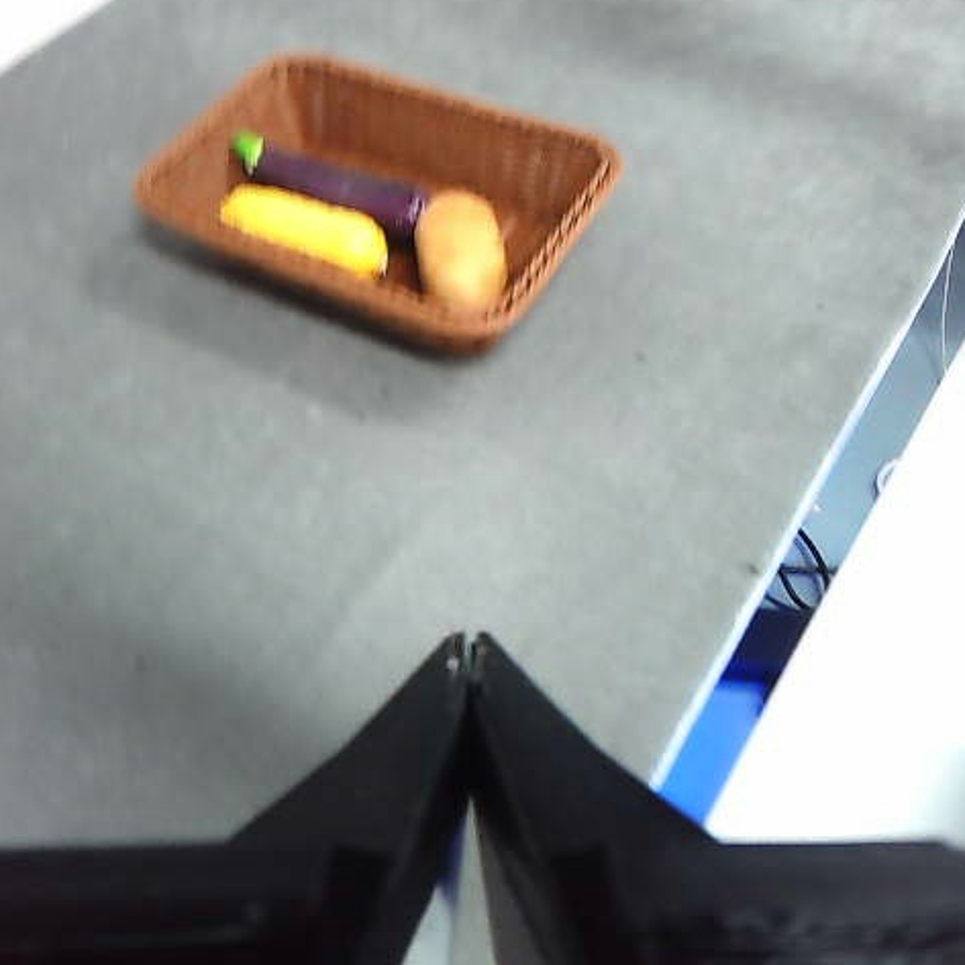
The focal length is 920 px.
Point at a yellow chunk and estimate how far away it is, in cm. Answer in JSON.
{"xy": [337, 235], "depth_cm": 61.8}
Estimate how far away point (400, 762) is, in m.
0.093
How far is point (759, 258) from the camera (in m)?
0.626
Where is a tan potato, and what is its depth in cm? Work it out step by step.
Location: (460, 239)
Endpoints: (419, 259), (501, 244)
Apparent size = √((501 - 419)² + (259 - 244)²) = 83 px
Physical size ≈ 5.5 cm
Distance = focal length · physical size / apparent size = 920 · 5.5 / 83 = 61.0 cm
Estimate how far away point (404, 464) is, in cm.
55.0
